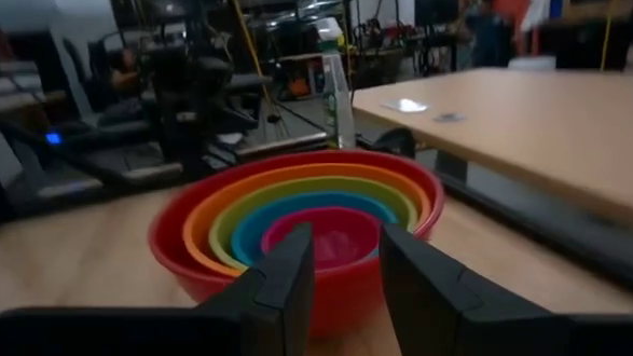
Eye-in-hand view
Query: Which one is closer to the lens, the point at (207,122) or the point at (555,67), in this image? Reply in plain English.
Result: That would be the point at (207,122).
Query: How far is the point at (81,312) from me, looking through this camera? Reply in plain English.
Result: Looks like 3.5 cm.
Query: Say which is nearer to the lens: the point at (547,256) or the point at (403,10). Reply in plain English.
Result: That's the point at (547,256).
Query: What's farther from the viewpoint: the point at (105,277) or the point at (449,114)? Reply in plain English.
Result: The point at (449,114) is farther.
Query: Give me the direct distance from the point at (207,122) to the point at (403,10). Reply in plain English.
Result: Roughly 351.0 cm in a straight line.
